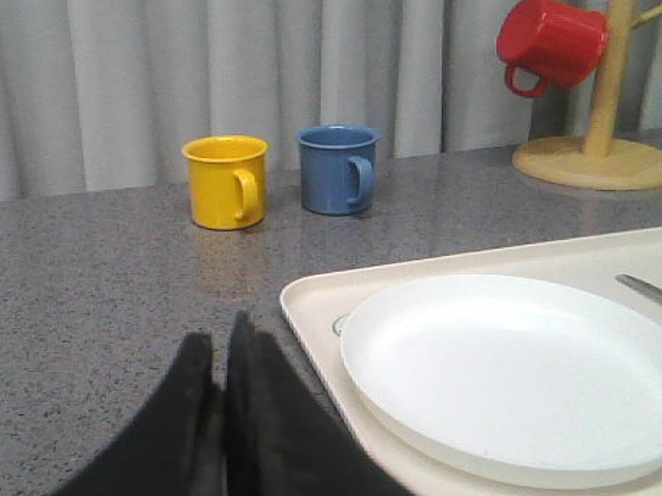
If you slide a sheet of paper down over the printed photo from its top edge, which of the red mug or the wooden mug tree gets hidden first? The red mug
If I poke the red mug on its left side, will it slide toward the centre of the photo? No
Which of the red mug or the wooden mug tree has the larger y coordinate if y increases downward in the image? The wooden mug tree
Which way should I slide the crop box to centre the red mug, left or right? Right
